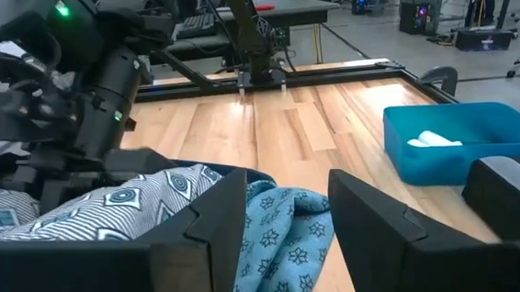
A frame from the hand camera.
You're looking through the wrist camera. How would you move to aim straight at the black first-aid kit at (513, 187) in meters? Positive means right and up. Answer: [+0.241, -0.106]
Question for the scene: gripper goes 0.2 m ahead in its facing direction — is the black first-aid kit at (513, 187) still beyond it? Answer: No.
